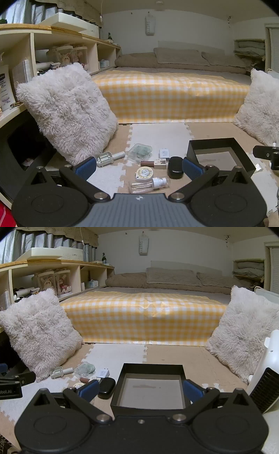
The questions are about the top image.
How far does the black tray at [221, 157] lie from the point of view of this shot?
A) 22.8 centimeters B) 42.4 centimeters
B
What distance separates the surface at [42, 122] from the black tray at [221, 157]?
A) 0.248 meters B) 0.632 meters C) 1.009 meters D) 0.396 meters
B
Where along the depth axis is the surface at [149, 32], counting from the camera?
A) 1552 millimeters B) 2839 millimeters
A
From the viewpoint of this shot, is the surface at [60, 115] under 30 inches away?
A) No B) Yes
B
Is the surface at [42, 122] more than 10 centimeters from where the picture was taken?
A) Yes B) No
A
